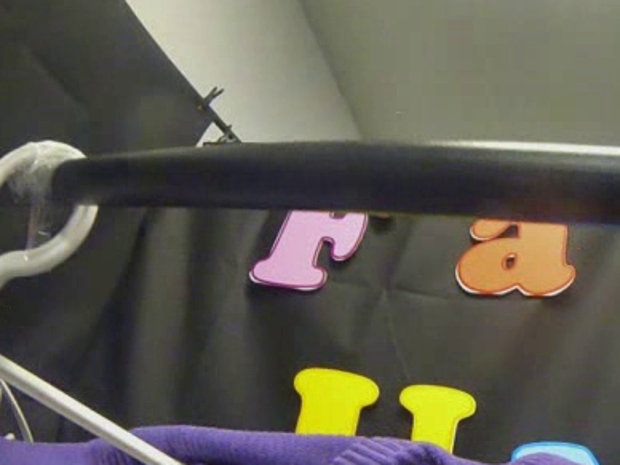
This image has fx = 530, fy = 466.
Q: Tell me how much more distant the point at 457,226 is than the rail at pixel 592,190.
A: 93.7 centimeters
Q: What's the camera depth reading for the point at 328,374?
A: 89.6 centimeters
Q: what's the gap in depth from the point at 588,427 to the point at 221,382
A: 33.1 centimeters
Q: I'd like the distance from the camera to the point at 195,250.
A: 116.3 centimeters
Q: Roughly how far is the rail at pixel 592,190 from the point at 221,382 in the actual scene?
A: 98.1 centimeters
